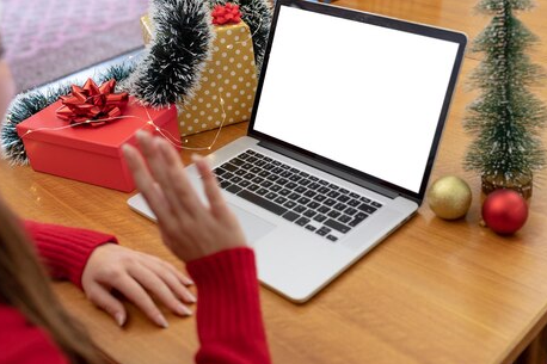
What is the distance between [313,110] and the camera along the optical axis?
1056 millimetres

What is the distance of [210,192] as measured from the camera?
0.72m

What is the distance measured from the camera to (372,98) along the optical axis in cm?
99

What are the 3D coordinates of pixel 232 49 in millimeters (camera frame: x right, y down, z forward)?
(-68, -219, 1167)

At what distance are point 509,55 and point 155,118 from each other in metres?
0.54

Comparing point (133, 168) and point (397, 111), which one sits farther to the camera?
point (397, 111)

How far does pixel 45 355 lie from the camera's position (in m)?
0.60

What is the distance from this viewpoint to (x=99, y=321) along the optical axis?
845 millimetres

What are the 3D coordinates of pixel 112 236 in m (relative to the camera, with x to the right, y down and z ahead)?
(-0.21, 0.07, 0.95)

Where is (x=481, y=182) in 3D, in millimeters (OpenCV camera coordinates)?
(287, 0, 960)

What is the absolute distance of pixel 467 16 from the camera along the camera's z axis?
1.56 metres

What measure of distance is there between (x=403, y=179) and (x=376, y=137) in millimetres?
71

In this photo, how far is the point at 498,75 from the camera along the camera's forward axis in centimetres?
89

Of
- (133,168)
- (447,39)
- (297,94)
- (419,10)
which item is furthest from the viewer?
(419,10)

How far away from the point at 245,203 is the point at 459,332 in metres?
0.37

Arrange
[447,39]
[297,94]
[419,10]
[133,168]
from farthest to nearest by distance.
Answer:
[419,10] > [297,94] > [447,39] > [133,168]

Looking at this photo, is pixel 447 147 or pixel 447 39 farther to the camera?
pixel 447 147

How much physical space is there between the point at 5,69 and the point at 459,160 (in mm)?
663

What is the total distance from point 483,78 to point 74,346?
0.59 m

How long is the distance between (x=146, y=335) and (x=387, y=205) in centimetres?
36

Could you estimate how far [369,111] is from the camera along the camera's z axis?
0.99m

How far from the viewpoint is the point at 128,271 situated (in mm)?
877

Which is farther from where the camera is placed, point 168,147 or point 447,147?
point 447,147
